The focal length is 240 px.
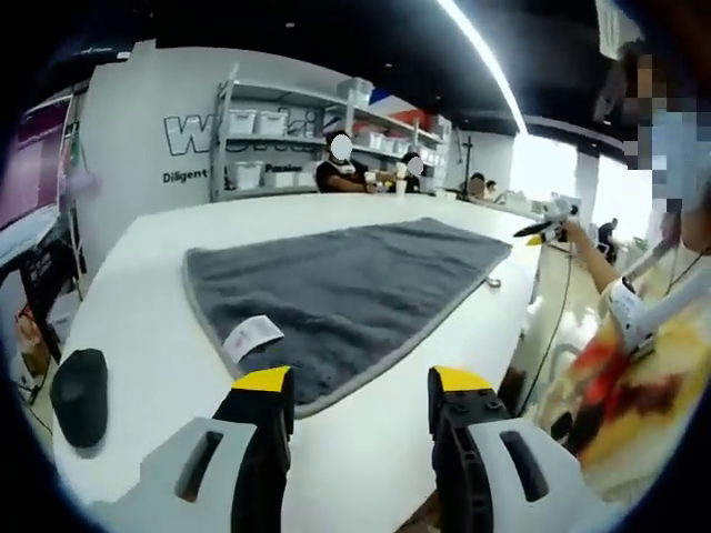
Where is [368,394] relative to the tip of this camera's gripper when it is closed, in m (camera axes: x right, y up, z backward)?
(0.008, -0.040, -0.024)

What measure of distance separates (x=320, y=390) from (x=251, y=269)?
20.7 centimetres

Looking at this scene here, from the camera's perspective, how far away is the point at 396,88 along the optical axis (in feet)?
11.485

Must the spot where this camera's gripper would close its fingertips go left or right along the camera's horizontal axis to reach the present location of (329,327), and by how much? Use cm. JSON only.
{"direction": "left", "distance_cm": 2.5}

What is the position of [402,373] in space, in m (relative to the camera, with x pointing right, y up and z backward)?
(0.034, -0.084, -0.170)

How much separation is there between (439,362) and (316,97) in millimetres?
2885

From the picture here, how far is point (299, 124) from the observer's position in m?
2.720

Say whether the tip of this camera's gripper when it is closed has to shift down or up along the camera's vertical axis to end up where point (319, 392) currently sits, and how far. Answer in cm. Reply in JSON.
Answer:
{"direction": "down", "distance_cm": 3.7}

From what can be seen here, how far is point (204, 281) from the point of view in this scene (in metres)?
0.244

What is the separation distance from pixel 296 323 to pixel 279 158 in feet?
10.047

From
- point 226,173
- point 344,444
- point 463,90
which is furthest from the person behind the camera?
point 463,90

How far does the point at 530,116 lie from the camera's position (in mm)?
3615

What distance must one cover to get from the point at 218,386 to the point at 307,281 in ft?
0.560

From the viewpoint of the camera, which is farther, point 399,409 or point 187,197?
point 187,197

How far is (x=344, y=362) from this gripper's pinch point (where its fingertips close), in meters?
0.053

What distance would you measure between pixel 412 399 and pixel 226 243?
425 mm

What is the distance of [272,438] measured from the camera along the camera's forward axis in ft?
0.223

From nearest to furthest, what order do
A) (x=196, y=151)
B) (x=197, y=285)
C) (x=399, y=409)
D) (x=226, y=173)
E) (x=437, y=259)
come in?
(x=399, y=409)
(x=197, y=285)
(x=437, y=259)
(x=196, y=151)
(x=226, y=173)

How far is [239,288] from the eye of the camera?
9.63 inches

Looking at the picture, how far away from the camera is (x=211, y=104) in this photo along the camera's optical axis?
5.860 feet

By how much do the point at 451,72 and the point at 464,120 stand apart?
251.3 cm

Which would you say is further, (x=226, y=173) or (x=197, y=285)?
(x=226, y=173)

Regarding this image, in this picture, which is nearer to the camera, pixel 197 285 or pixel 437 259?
pixel 197 285

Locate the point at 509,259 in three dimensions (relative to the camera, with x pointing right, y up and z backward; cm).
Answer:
(35.0, 1.6, -47.4)

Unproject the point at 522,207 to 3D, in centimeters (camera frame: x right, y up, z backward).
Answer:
(259.6, 94.1, -302.3)

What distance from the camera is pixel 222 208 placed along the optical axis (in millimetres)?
805

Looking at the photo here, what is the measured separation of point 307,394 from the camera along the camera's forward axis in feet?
0.462
